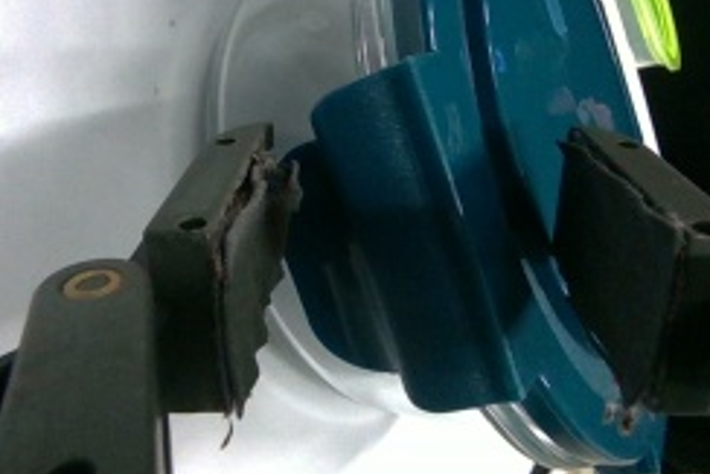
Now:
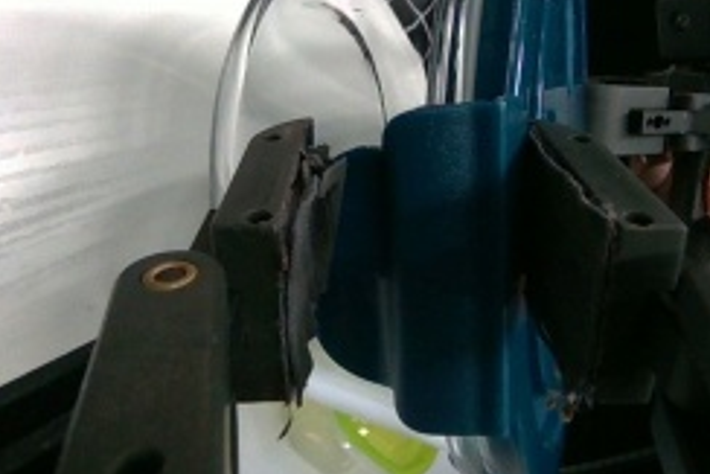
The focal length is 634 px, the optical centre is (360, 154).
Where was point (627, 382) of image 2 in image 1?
on the gripper
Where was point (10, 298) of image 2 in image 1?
out of view
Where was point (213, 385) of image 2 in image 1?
on the gripper
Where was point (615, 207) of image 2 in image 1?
on the gripper
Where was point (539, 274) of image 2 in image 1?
on the gripper
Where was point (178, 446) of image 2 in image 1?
on the gripper
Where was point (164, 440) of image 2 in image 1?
on the gripper
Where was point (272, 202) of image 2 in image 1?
on the gripper
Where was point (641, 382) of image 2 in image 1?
on the gripper
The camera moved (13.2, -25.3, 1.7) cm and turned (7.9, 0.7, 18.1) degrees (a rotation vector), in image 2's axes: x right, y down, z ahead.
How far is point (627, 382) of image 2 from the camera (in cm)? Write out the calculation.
Match in image 1: it moves with the camera, so can't triangulate
Estimated depth ≈ 7.7 cm
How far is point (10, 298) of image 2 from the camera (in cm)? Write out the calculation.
Match in image 1: out of view, so can't triangulate
Estimated depth ≈ 31.1 cm
